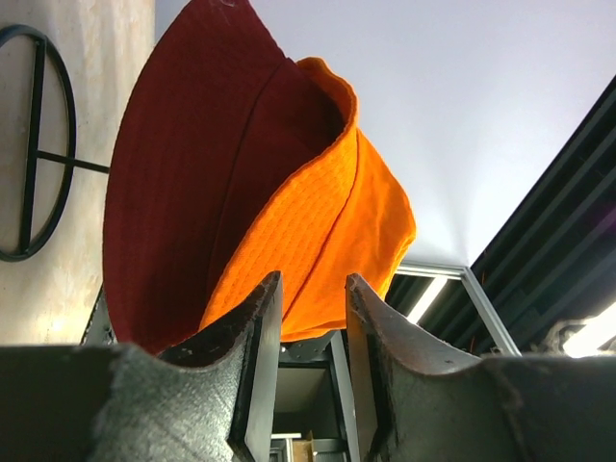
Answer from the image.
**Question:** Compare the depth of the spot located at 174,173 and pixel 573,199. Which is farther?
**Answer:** Pixel 573,199.

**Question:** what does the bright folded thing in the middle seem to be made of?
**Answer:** fabric, maybe felt or fleece

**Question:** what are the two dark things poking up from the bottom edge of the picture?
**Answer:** they're the fingers of the gripper.

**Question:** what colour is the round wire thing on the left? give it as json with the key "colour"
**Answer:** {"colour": "black"}

